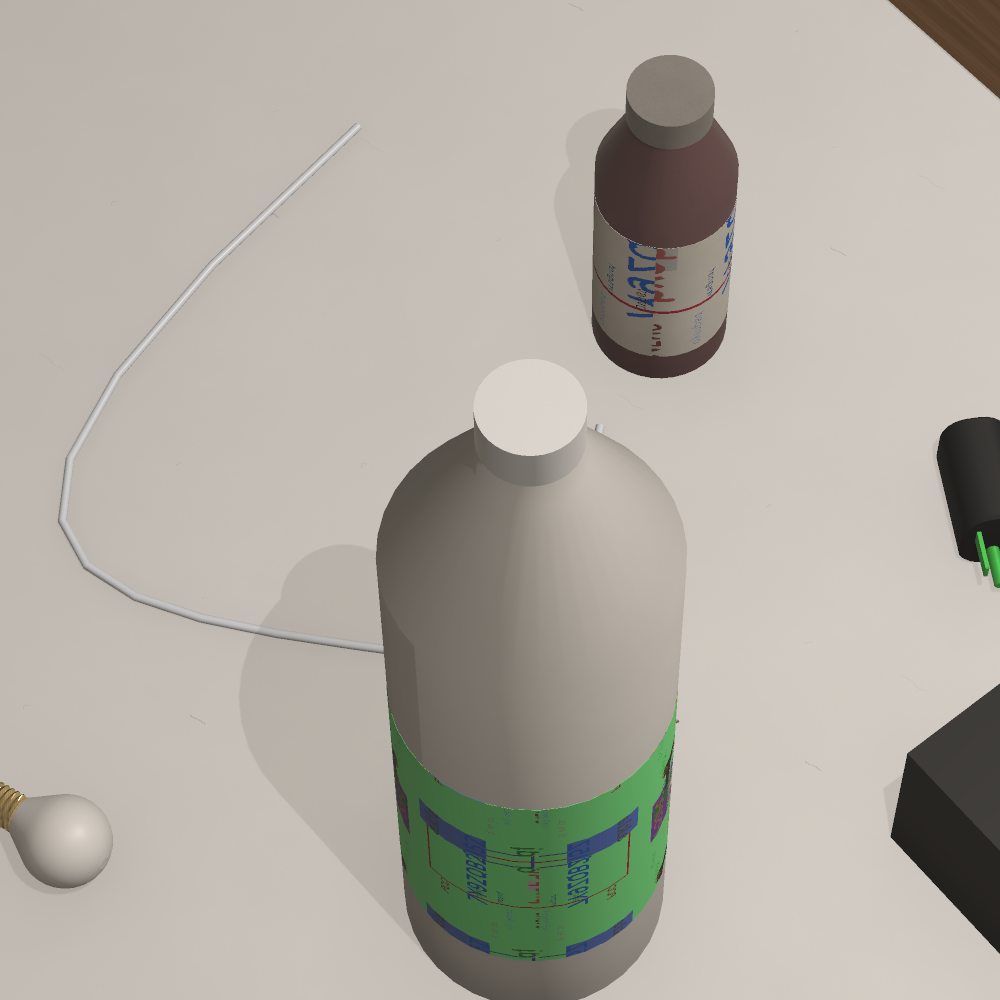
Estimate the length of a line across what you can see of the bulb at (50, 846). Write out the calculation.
Physical size ≈ 3.0 cm
Opposite edges: (44, 883), (60, 794)
Size in the image = √((60 - 44)² + (883 - 794)²) = 90 px
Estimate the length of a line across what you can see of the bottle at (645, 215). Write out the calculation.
Physical size ≈ 4.9 cm
Opposite edges: (594, 213), (734, 219)
Size in the image = √((734 - 594)² + (219 - 213)²) = 140 px
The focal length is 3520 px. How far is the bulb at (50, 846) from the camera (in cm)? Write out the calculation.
Depth = focal length × physical size / size in the image = 3520 × 3.0 / 90 = 117.3 cm
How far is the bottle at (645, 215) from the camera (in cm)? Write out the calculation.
Depth = focal length × physical size / size in the image = 3520 × 4.9 / 140 = 123.2 cm
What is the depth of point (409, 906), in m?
1.176
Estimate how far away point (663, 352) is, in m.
1.281
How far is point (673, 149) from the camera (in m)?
1.193
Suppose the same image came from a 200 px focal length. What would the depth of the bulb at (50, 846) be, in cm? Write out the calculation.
Depth = focal length × physical size / size in the image = 200 × 3.0 / 90 = 6.7 cm
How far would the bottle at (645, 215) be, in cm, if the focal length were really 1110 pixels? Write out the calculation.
Depth = focal length × physical size / size in the image = 1110 × 4.9 / 140 = 38.9 cm
